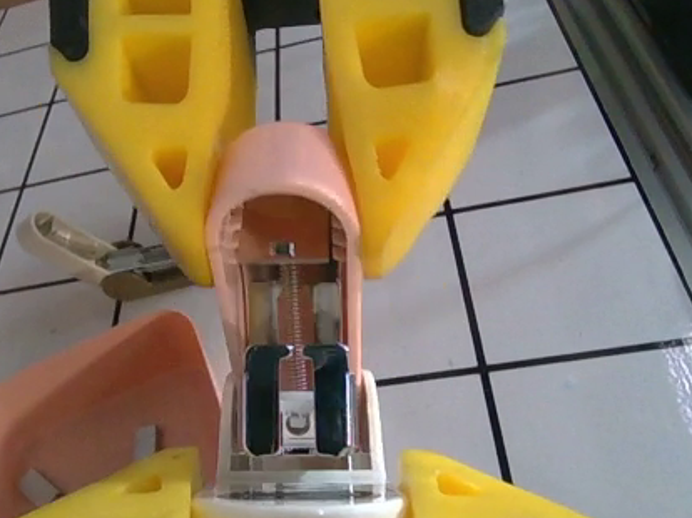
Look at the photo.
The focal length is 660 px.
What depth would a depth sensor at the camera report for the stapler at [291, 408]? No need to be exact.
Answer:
9 centimeters
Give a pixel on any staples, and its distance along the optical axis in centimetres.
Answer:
[40, 483], 32 centimeters
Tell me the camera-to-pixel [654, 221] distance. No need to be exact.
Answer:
36 centimeters
